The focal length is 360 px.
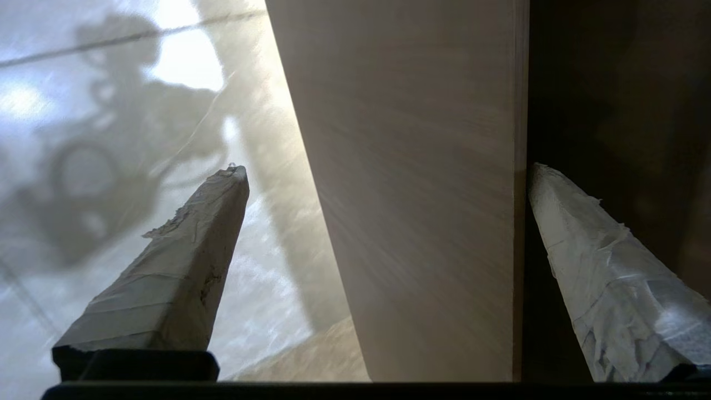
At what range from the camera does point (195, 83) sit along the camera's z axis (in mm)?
460

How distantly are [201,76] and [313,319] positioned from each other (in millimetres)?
456

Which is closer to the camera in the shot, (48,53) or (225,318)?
(48,53)

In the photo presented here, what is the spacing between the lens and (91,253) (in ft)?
1.638

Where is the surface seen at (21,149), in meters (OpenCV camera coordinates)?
(-0.406, -0.062, 0.428)

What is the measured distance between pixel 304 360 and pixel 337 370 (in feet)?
0.213

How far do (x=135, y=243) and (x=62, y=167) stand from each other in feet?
0.440

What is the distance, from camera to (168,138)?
0.475m

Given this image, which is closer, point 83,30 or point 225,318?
point 83,30

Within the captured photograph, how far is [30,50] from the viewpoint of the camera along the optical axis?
1.297ft

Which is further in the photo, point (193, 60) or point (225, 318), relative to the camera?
point (225, 318)

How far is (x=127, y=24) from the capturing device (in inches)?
16.28

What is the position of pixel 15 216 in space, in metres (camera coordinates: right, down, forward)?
(-0.437, 0.021, 0.452)

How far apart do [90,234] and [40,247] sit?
6.1cm

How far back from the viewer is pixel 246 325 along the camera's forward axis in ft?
2.067

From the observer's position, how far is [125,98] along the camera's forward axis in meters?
0.441

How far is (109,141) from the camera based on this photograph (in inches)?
17.87

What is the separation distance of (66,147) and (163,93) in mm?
135

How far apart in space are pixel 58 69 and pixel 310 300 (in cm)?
49.1

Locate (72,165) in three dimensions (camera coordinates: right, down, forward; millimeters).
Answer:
(-363, -44, 451)

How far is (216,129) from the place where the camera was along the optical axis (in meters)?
0.490
